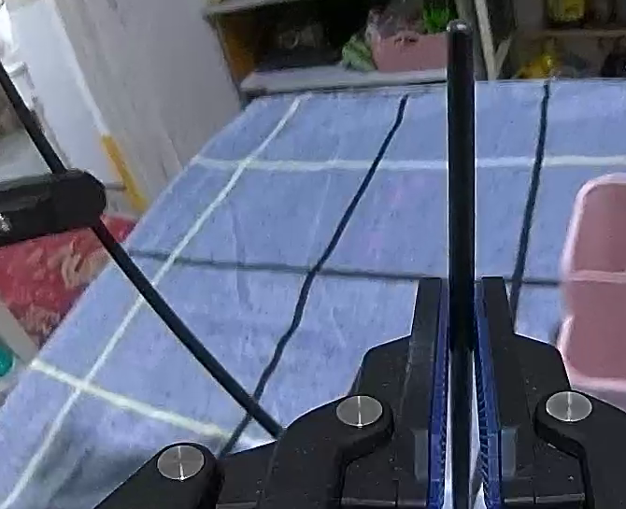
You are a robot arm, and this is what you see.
<question>What depth would a depth sensor at the camera report for point (546, 236)?
Options: 0.192 metres | 1.878 metres | 0.411 metres | 0.879 metres</question>
<answer>0.411 metres</answer>
<question>dist point (485, 297) to point (178, 125)?
Options: 0.821 metres | 1.471 metres</question>
<answer>1.471 metres</answer>
<question>Point (178, 125) is further than point (96, 8) by how much?
Options: 0.254 metres | 0.141 metres</question>
<answer>0.254 metres</answer>
<question>What's the range from the camera to point (485, 297)?
Options: 0.061 metres | 0.344 metres | 0.109 metres | 0.193 metres</question>
<answer>0.109 metres</answer>
<question>Distance from camera: which is greater, point (380, 49) or point (234, 193)?
Options: point (380, 49) | point (234, 193)</question>
<answer>point (380, 49)</answer>
